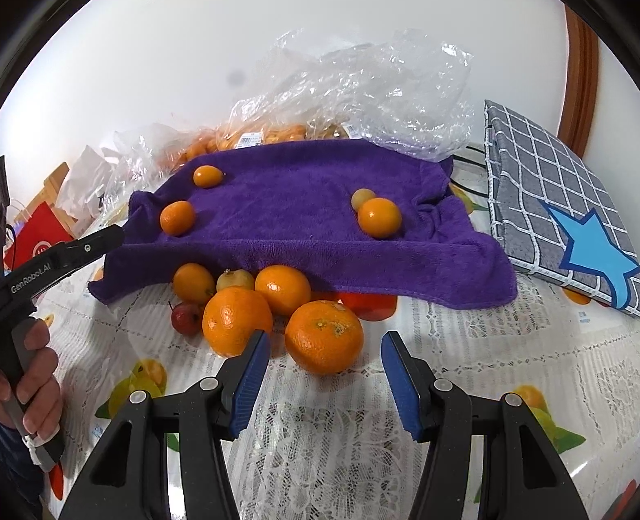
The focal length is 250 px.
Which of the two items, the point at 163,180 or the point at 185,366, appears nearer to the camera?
the point at 185,366

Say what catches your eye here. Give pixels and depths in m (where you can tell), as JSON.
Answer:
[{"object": "pale longan", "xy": [363, 199], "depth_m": 0.207}, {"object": "blue star", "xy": [565, 223]}, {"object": "red fruit", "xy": [186, 319], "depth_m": 0.147}, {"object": "small orange fruit", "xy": [379, 218], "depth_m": 0.184}, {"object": "kumquat", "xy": [207, 176], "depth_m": 0.299}, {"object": "purple towel", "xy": [300, 207], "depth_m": 0.247}]

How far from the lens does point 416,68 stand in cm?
21.9

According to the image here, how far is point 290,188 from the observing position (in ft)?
0.913

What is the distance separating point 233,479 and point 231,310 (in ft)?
0.309

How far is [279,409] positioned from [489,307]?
0.153 m

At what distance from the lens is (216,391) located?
69 mm

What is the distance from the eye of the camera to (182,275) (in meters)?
0.164

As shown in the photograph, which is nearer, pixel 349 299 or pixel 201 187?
pixel 349 299

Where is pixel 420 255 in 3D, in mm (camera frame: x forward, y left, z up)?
(143, -60, 3)

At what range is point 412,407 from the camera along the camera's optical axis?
6.8 cm

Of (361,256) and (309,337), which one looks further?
(361,256)

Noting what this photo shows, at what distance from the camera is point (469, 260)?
0.136 m

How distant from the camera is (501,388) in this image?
106mm

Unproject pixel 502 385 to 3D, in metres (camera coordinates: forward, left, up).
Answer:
(0.107, -0.110, -0.073)

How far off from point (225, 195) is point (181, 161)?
20.5 cm

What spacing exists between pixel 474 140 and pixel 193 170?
0.506 m

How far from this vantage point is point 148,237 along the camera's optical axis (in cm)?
23.8
